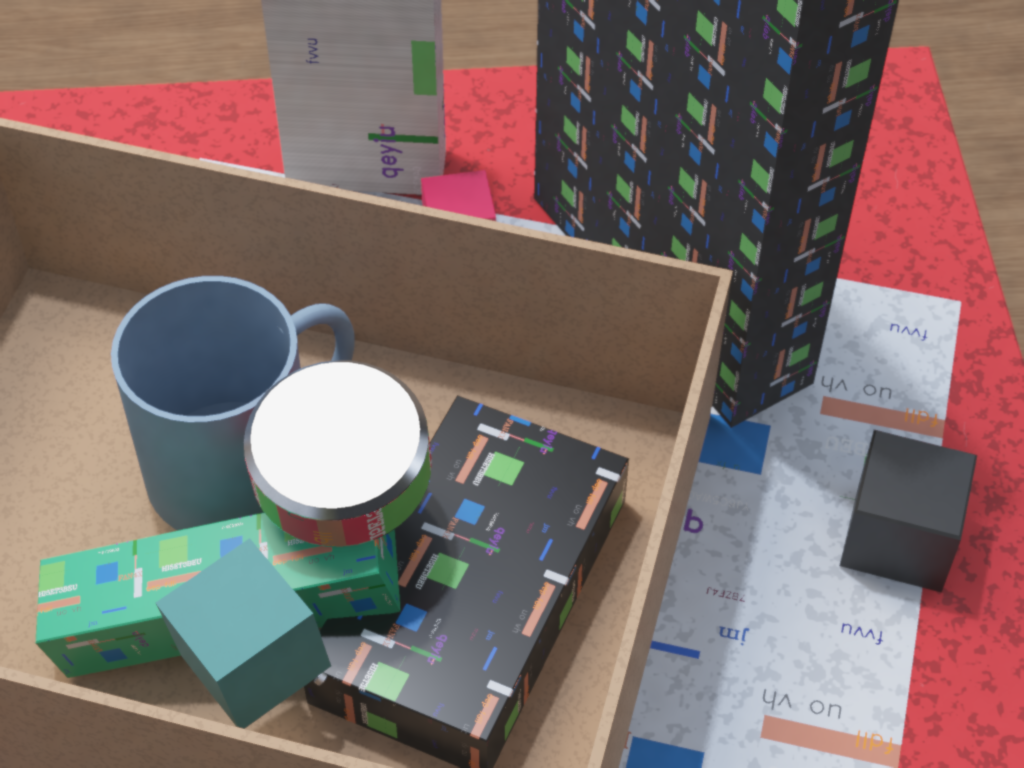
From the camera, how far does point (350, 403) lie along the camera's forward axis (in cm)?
86.8

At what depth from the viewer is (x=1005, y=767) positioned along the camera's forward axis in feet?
2.923

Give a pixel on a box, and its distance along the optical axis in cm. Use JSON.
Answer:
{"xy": [476, 586], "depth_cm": 89.8}

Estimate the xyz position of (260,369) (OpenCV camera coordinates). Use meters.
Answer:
(-0.131, -0.008, 0.979)

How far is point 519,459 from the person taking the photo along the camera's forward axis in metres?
0.942

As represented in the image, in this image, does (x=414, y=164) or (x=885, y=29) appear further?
(x=414, y=164)

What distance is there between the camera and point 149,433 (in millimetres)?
897

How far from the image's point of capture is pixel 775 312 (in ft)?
3.092

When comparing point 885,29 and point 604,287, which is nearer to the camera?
point 885,29

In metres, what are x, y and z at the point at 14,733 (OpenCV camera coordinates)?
(-0.219, 0.154, 0.827)

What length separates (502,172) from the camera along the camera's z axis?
112.0cm

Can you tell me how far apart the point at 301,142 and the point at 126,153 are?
0.458 ft

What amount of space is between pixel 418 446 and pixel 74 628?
7.27 inches

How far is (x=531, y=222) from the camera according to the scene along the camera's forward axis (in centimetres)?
109.6

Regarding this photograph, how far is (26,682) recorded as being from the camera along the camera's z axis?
78.1 centimetres

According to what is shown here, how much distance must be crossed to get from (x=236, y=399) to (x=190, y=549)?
0.137 meters

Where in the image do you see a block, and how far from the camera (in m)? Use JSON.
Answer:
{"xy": [245, 633], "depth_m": 0.797}

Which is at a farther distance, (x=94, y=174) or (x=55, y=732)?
(x=94, y=174)

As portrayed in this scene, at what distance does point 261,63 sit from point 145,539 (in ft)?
4.361
